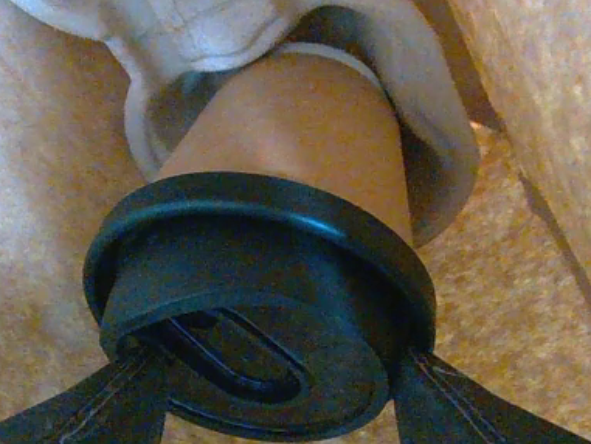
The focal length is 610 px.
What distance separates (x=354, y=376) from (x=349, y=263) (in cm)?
2.7

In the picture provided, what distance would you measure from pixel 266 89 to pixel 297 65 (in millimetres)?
15

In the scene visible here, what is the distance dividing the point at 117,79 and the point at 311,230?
0.429 ft

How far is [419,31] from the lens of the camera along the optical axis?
0.573 feet

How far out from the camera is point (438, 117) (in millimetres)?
187

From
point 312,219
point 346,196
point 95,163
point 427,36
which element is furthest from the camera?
point 95,163

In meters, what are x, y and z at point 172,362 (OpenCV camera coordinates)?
(-0.028, 0.032, 0.136)

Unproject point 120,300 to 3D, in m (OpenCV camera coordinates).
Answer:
(-0.036, 0.016, 0.123)

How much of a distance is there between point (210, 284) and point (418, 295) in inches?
1.71

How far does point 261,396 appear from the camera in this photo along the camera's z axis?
145mm

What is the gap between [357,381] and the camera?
131mm

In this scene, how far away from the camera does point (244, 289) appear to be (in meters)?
0.110

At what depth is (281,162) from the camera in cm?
13.8

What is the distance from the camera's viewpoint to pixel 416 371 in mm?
126

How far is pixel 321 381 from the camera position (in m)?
0.136

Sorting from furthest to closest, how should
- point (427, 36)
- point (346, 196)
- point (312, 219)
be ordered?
1. point (427, 36)
2. point (346, 196)
3. point (312, 219)

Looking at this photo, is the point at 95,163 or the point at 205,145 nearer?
the point at 205,145

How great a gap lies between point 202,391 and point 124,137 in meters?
0.109

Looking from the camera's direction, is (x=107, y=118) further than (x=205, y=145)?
Yes

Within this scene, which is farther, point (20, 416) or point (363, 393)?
point (363, 393)

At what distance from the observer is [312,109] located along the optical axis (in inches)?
6.17

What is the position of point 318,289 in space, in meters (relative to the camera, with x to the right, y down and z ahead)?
(0.004, 0.013, 0.115)

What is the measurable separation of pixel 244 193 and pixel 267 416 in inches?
2.53
